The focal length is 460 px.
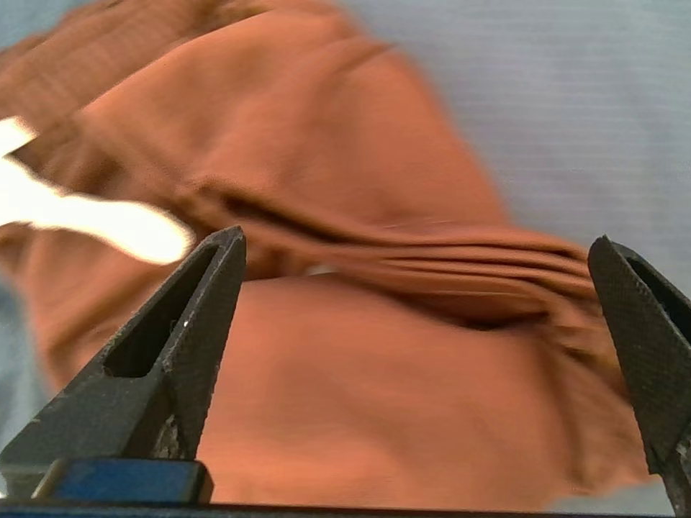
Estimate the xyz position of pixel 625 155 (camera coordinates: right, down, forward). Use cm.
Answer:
(14.9, -5.5, 23.3)

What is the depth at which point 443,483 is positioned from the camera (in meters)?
0.173

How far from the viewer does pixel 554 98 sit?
0.257 m

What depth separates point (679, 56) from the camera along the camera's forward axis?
0.828 ft

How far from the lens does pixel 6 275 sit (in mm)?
242

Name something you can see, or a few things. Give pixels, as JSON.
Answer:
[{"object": "folded brown fabric", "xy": [362, 360]}]

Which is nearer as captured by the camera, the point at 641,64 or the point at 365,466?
the point at 365,466

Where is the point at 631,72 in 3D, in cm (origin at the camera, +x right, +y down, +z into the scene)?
(16.6, -10.9, 25.4)

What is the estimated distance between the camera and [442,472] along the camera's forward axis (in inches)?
6.84

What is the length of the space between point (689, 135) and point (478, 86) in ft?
0.383

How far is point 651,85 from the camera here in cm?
24.8

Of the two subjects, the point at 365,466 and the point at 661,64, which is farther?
the point at 661,64

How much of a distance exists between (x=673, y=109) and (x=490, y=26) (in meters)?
0.114

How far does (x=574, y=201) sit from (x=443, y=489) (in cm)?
15.3

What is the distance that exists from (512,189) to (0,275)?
0.267 m

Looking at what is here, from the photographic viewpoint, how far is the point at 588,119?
247 mm

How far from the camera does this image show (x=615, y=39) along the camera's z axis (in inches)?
10.38
